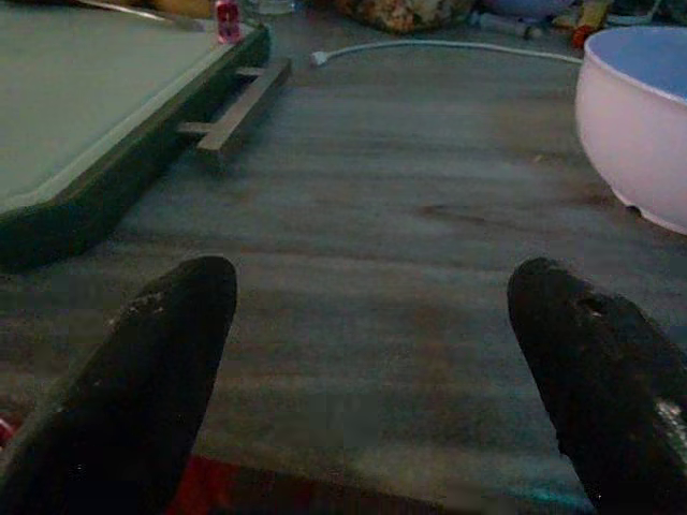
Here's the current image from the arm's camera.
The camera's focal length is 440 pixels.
> Tell me the distance from the viewpoint to pixel <542, 382>.
8.3 centimeters
> What distance separates pixel <367, 180> from pixel <542, 382>?
14.3 centimeters
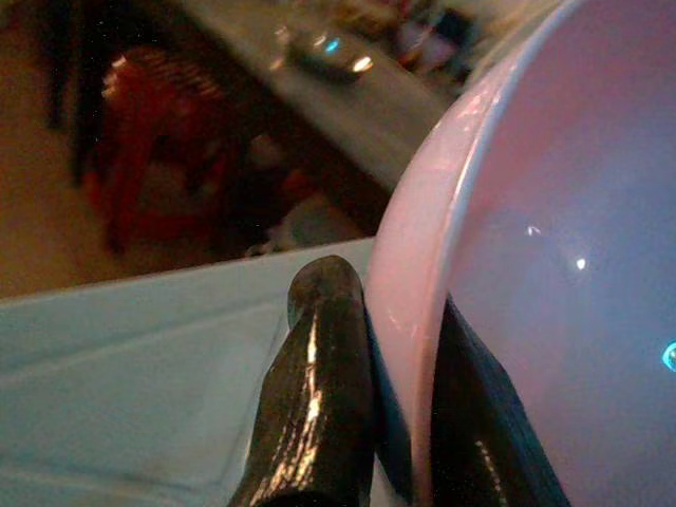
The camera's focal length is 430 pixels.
> Tell me the distance from the viewpoint to pixel <430, 237>.
6.2 centimeters
> What distance separates pixel <117, 108> from pixel <430, 237>?
107.7 centimeters
